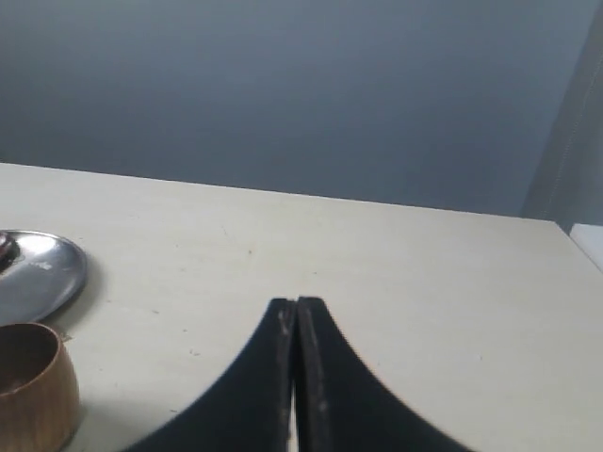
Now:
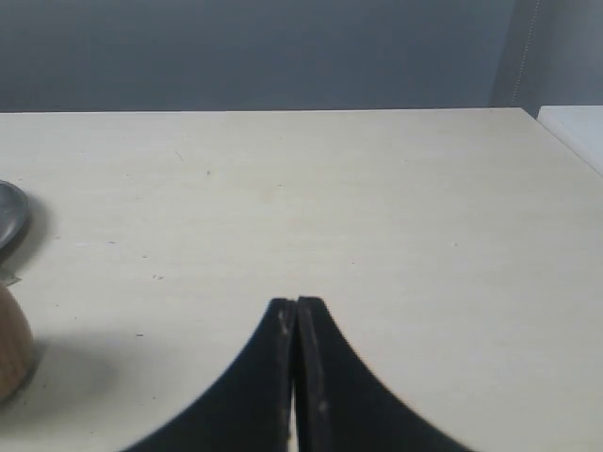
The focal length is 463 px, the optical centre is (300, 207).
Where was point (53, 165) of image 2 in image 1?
[111, 227]
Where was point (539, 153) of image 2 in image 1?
[569, 272]
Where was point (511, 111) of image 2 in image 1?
[543, 224]
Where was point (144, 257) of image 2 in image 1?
[184, 331]
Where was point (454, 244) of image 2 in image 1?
[478, 357]
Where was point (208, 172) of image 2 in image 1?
[249, 251]
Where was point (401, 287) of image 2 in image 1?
[423, 396]
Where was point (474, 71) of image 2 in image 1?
[510, 175]
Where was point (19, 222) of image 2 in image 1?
[78, 281]
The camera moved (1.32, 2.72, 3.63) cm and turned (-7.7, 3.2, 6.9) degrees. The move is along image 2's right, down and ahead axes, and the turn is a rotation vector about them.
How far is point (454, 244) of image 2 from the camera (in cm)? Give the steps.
In image 1: (478, 357)
Lens distortion: small
With the camera's turn undone = (478, 357) rotated by (7.7, -3.2, -6.9) degrees = (456, 269)
Shift in y = 269 - 244 = 25 px
Pixels from centre = 269 - 207 = 62 px
Depth = (focal length × move down - pixels from centre × move ahead) / shift = (463 × 2.72 - 62 × 3.63) / 25 = (1259.36 - 225.06) / 25 = 1034.3 / 25 = 41.4 cm
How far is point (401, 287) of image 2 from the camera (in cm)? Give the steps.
In image 1: (423, 396)
Lens distortion: small
With the camera's turn undone = (423, 396) rotated by (7.7, -3.2, -6.9) degrees = (408, 311)
Shift in y = 311 - 287 = 24 px
Pixels from centre = 311 - 207 = 104 px
Depth = (focal length × move down - pixels from centre × move ahead) / shift = (463 × 2.72 - 104 × 3.63) / 24 = (1259.36 - 377.52) / 24 = 881.84 / 24 = 36.7 cm
